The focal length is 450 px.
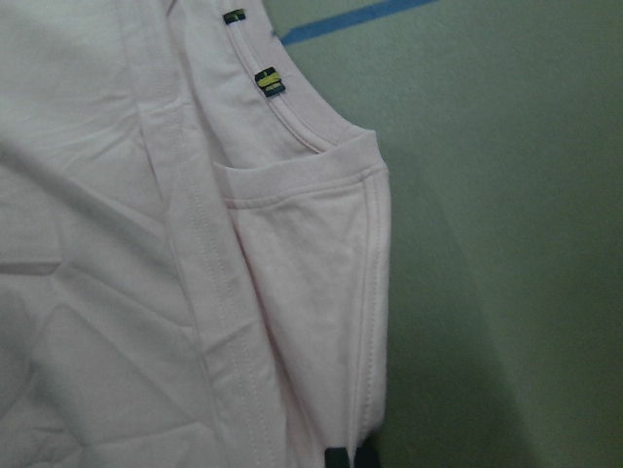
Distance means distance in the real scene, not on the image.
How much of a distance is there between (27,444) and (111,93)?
18.4cm

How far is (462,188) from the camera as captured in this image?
218mm

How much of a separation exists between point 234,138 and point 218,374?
11.9 centimetres

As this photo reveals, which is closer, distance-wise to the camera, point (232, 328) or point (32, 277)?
point (232, 328)

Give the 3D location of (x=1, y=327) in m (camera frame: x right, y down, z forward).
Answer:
(-0.154, 0.047, 0.221)

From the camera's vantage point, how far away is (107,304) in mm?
221

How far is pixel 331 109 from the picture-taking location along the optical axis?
231mm

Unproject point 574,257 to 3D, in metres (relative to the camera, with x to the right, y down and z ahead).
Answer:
(0.119, 0.012, 0.204)

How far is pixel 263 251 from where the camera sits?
0.710ft

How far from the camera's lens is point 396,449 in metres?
0.190

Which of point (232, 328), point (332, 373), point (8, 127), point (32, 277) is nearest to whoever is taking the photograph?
point (332, 373)

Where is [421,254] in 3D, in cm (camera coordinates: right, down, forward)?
(5.1, 1.0, 21.1)

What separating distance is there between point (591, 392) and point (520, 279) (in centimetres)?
5.4

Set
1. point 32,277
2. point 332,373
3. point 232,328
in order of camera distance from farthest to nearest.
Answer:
1. point 32,277
2. point 232,328
3. point 332,373

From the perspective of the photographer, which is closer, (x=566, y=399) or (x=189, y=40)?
(x=566, y=399)

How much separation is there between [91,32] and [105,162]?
0.272 ft

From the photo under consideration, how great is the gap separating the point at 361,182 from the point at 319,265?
1.71 inches

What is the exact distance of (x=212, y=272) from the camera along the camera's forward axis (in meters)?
0.215

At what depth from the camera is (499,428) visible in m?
0.188

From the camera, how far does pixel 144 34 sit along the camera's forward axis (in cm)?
25.9

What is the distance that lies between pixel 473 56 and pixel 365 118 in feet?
0.219

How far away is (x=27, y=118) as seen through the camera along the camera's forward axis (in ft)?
0.842

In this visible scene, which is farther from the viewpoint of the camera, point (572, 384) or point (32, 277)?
point (32, 277)
